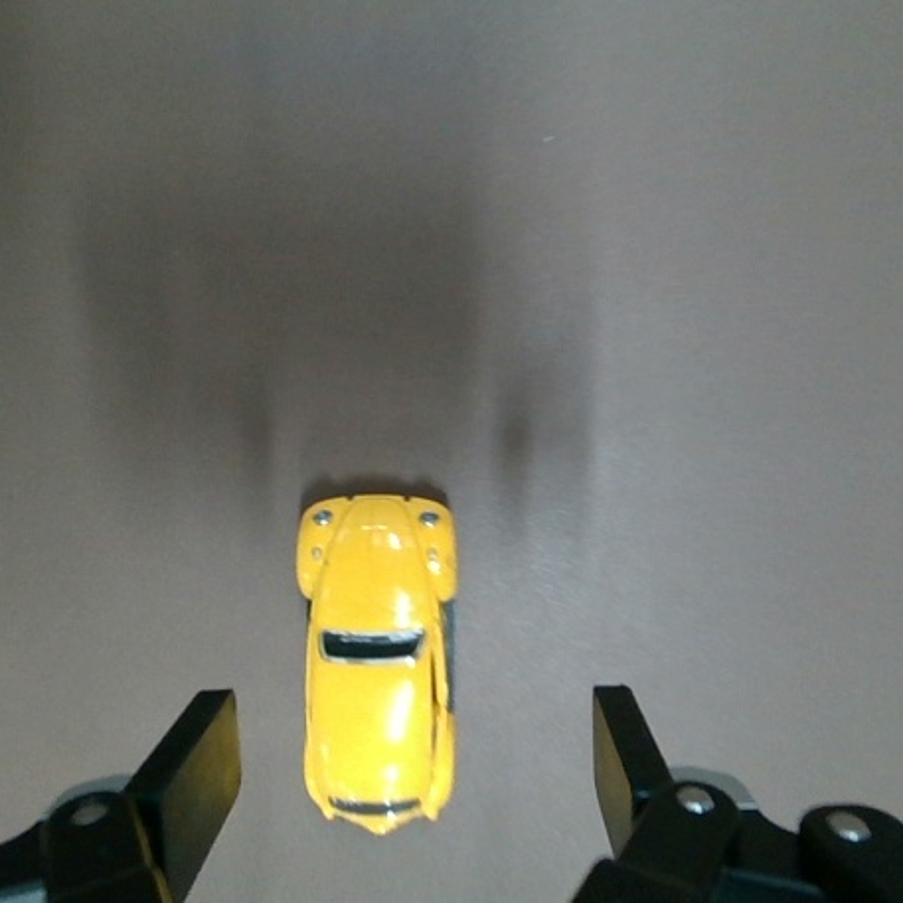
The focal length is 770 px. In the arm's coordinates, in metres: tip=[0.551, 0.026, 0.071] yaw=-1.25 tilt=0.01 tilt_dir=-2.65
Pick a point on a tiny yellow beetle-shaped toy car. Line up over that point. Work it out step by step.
Tiny yellow beetle-shaped toy car: pixel (374, 686)
Spot straight below the gripper: (424, 644)
Gap right in the picture ≈ -0.013 m
Gap up in the picture ≈ -0.010 m
Picture right, in the arm's axes = (cos(yaw), sin(yaw)) = (cos(-1.25), sin(-1.25)) = (0.315, -0.949)
Picture up, in the arm's axes = (-sin(yaw), cos(yaw)) = (0.949, 0.315)
Move = gap right · picture right + gap up · picture up = -0.013 · (0.315, -0.949) + (-0.010) · (0.949, 0.315) = (-0.014, 0.009) m
Goal = tip + move = (0.551, 0.026) + (-0.014, 0.009) = (0.537, 0.035) m
Length of the move = √((-0.014)² + 0.009²) = 0.017 m
Lined up before the move (within 0.02 m)? 0.017 < 0.02, so yes
